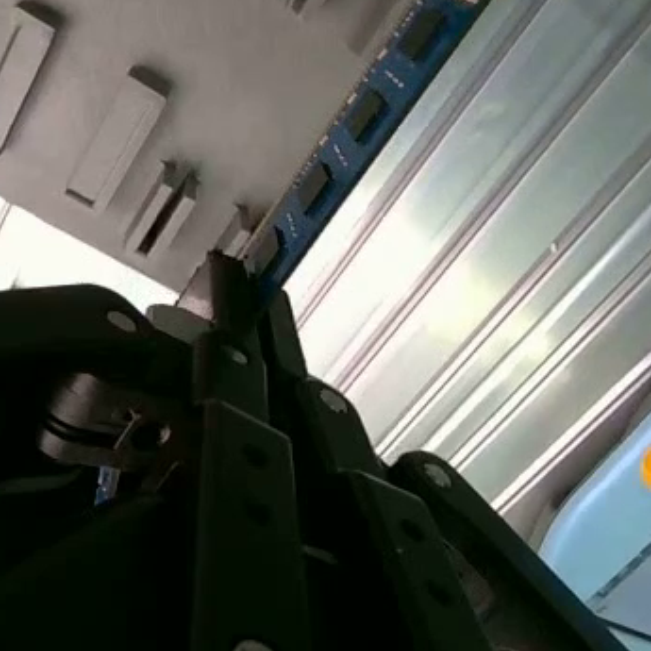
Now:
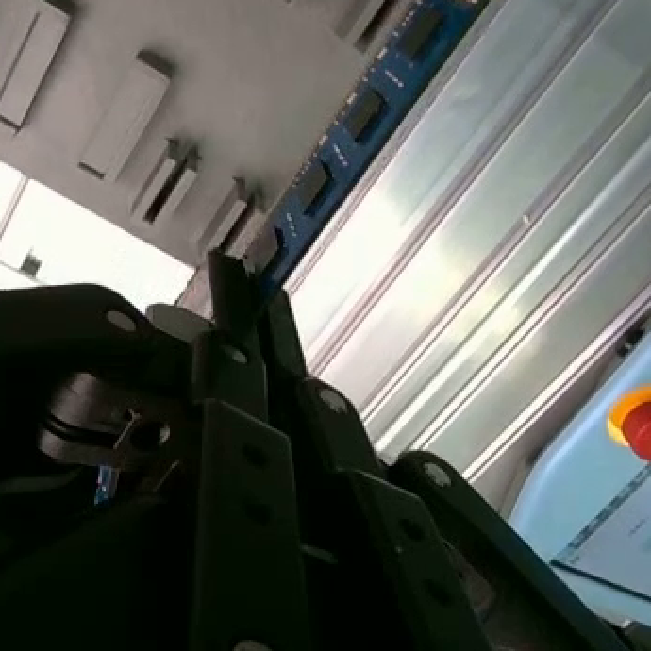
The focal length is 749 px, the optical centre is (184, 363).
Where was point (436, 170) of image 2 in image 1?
[463, 191]
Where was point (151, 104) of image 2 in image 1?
[146, 125]
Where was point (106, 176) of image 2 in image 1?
[96, 203]
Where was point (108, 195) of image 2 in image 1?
[98, 224]
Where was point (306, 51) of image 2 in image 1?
[316, 67]
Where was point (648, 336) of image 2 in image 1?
out of view
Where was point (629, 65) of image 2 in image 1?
out of view
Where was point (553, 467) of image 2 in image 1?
[581, 513]
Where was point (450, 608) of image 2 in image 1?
on the gripper
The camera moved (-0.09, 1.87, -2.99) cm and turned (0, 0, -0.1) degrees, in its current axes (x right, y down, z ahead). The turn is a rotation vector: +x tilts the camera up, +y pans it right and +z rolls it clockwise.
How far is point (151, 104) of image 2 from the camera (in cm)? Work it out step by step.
Match in image 1: (146, 125)
Lens distortion: small
Without the rotation = (146, 125) rotated by (0, 0, 0.1) degrees = (146, 125)
Parallax in y = 125 - 104 = 21 px
Pixels from centre = 125 - 363 = -238 px
Depth = (focal length * move down - pixels from centre * move ahead) / parallax = (749 * 1.87 - (-238) * (-2.99)) / 21 = (1400.63 - 711.62) / 21 = 689.01 / 21 = 32.8 cm
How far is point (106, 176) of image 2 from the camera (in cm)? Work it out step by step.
Match in image 1: (96, 203)
Lens distortion: small
Without the rotation = (96, 203) rotated by (0, 0, 0.1) degrees = (96, 203)
Parallax in y = 203 - 176 = 27 px
Pixels from centre = 203 - 363 = -160 px
Depth = (focal length * move down - pixels from centre * move ahead) / parallax = (749 * 1.87 - (-160) * (-2.99)) / 27 = (1400.63 - 478.4) / 27 = 922.23 / 27 = 34.2 cm
